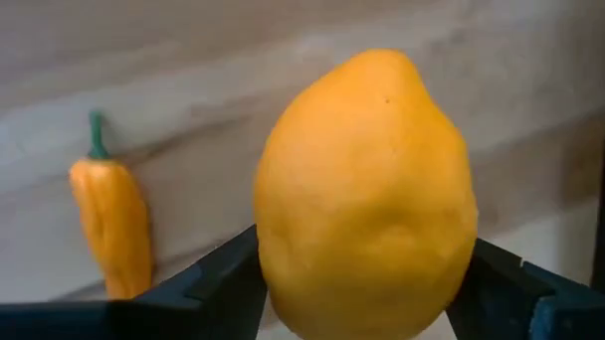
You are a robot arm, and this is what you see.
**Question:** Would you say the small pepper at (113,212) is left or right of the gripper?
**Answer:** I'm going with left.

